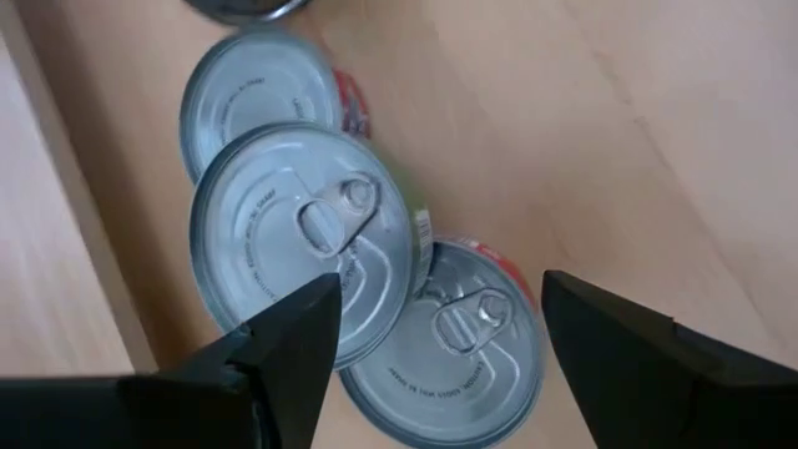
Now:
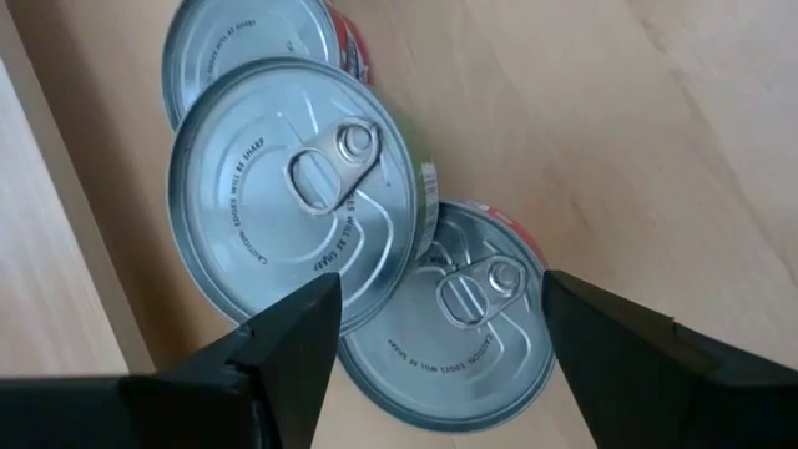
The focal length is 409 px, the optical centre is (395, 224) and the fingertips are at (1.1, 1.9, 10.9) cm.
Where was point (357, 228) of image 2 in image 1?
[359, 269]
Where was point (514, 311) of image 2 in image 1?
[503, 339]
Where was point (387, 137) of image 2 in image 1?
[385, 190]
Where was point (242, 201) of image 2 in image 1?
[256, 245]
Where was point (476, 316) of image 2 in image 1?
[469, 344]
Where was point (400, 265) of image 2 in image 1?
[399, 301]
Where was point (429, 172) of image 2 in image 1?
[423, 218]
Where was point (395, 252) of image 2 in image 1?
[394, 291]
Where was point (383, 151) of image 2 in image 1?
[382, 202]
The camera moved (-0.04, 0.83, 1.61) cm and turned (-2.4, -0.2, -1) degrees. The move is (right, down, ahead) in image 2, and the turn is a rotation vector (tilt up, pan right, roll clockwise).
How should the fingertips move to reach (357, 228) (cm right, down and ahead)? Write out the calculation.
Same point in image 1: (359, 269)
Lens distortion: small
Corrected for the turn = (359, 269) rotated by (2.4, 0.2, 1) degrees = (360, 251)
Disparity in y = 251 - 228 = 23 px
Pixels from centre = 251 - 224 = 27 px
Depth = (focal length * move down - pixels from centre * move ahead) / disparity = (409 * 0.83 - 27 * 1.61) / 23 = (339.47 - 43.47) / 23 = 296 / 23 = 12.9 cm
Right of the camera = (x - centre x) * depth / focal length = (357 - 395) * 12.9 / 409 = -1.2 cm
Down from the camera = (y - centre y) * depth / focal length = (228 - 224) * 12.9 / 409 = 0.1 cm
From the fingertips = (right, down, depth) - fingertips = (-1.2, 0.1, 12.9) - (1.1, 1.9, 10.9) = (-2.3, -1.8, 2.0) cm
Between the fingers? no
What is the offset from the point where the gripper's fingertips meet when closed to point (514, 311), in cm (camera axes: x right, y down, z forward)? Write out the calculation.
Same point in image 1: (503, 339)
Lens distortion: small
Corrected for the turn = (503, 339) rotated by (2.4, 0.2, 1) degrees = (501, 323)
Disparity in x = 501 - 514 = -13 px
Pixels from centre = 501 - 395 = 106 px
Depth = (focal length * move right - pixels from centre * move ahead) / disparity = (409 * (-0.04) - 106 * 1.61) / (-13) = (-16.36 - 170.66) / (-13) = -187.02 / (-13) = 14.4 cm
Right of the camera = (x - centre x) * depth / focal length = (514 - 395) * 14.4 / 409 = 4.2 cm
Down from the camera = (y - centre y) * depth / focal length = (311 - 224) * 14.4 / 409 = 3.1 cm
From the fingertips = (right, down, depth) - fingertips = (4.2, 3.1, 14.4) - (1.1, 1.9, 10.9) = (3.1, 1.2, 3.5) cm
Between the fingers? no
